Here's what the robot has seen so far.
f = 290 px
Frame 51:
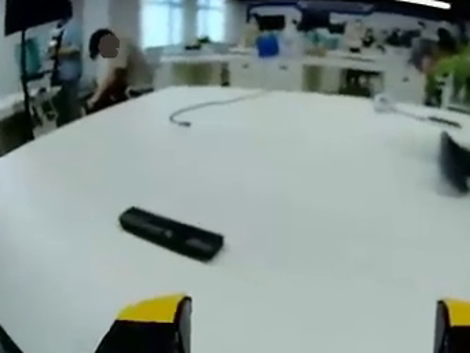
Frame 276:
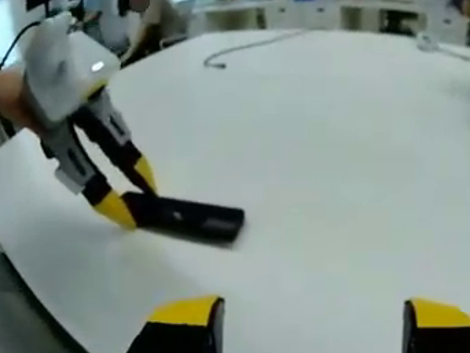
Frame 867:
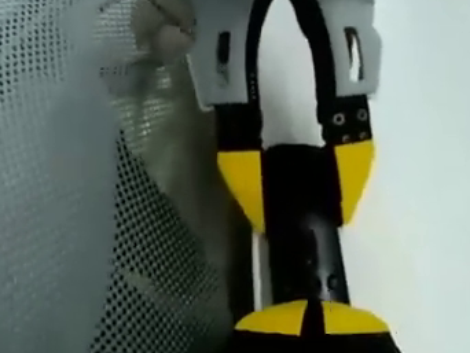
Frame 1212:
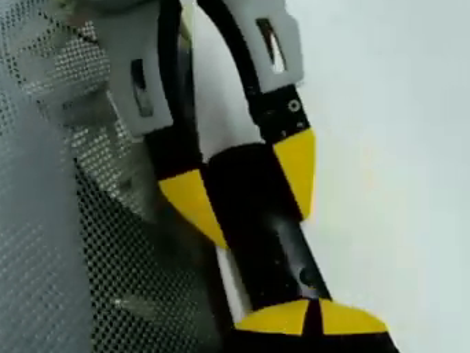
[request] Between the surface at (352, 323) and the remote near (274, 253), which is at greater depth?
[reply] the remote near (274, 253)
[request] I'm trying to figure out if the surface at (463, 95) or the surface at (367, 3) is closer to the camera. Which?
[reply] the surface at (463, 95)
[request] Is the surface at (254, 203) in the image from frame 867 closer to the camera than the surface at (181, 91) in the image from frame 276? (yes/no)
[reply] yes
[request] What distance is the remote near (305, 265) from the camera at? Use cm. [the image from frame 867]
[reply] about 13.1 centimetres
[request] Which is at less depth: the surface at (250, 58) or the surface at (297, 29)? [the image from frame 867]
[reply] the surface at (250, 58)
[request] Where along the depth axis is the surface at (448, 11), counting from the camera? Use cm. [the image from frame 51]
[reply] about 294.8 centimetres
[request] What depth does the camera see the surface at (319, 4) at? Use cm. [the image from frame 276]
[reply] about 219.2 centimetres
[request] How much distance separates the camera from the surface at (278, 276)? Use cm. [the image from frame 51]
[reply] about 28.1 centimetres
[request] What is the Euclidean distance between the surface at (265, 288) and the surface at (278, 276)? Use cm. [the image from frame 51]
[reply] about 2.1 centimetres
